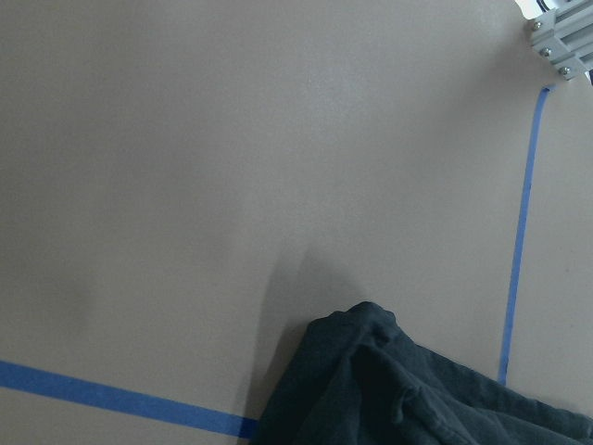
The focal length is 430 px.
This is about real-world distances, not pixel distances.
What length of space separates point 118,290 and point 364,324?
12.8cm

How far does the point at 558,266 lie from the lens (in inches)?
15.33

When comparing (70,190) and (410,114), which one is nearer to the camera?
(70,190)

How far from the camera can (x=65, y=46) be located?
209 millimetres

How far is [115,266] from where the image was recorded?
209 mm

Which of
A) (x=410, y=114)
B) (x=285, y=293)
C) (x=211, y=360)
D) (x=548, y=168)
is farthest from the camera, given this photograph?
(x=548, y=168)

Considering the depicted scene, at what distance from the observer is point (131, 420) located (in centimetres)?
20.3

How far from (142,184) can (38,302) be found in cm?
7.2

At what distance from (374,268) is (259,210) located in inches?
3.53

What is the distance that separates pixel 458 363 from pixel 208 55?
0.263m

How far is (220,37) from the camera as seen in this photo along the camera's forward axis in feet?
0.825

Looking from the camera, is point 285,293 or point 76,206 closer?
point 76,206

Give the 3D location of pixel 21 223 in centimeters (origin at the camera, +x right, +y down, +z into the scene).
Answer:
(-12.3, -0.1, 19.2)

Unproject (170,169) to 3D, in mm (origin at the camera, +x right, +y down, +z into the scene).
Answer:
(-67, -29, 227)

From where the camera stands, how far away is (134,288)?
212mm

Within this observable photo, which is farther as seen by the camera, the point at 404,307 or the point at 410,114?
the point at 410,114

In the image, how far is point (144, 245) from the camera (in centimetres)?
21.6

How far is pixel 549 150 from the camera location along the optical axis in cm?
40.5

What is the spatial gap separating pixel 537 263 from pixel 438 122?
15.6 cm

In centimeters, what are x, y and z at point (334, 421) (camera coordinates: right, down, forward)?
(1.8, 9.6, 21.1)

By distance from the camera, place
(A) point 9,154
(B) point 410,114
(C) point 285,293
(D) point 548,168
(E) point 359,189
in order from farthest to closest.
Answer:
(D) point 548,168, (B) point 410,114, (E) point 359,189, (C) point 285,293, (A) point 9,154

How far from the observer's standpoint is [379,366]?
0.727 feet

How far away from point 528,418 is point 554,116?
278 millimetres
